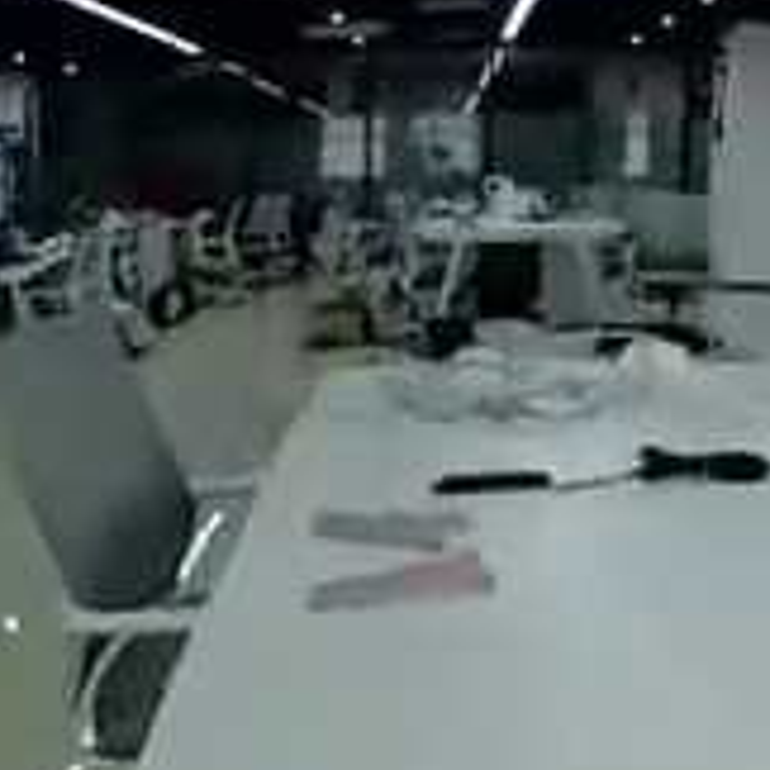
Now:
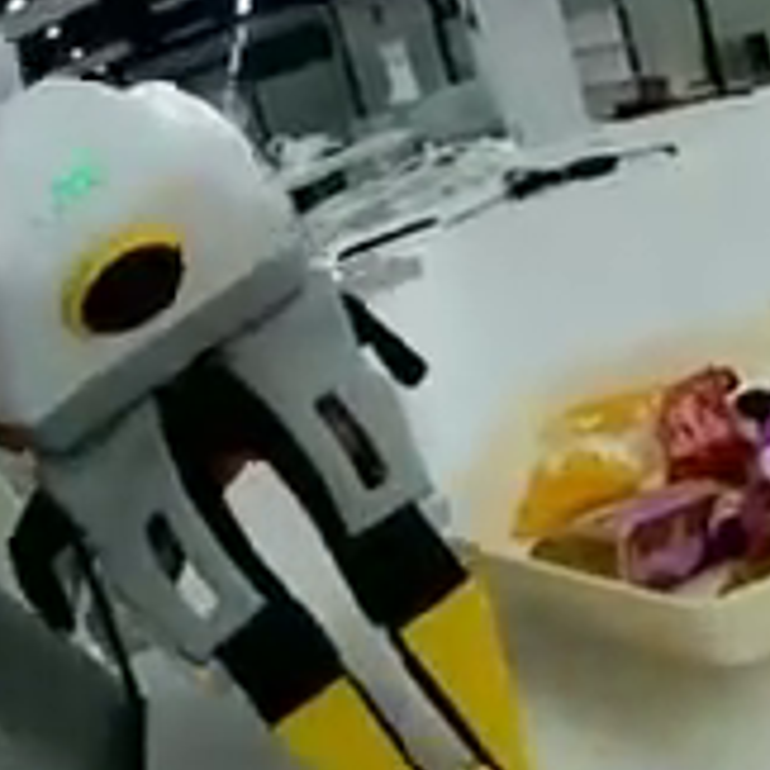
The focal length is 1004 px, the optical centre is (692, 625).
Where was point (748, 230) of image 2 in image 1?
out of view
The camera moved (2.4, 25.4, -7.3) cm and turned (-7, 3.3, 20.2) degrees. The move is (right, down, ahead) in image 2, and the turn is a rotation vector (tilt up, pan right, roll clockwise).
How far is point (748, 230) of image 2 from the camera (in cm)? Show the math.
Match in image 1: out of view, so can't triangulate
Depth ≈ 66.9 cm
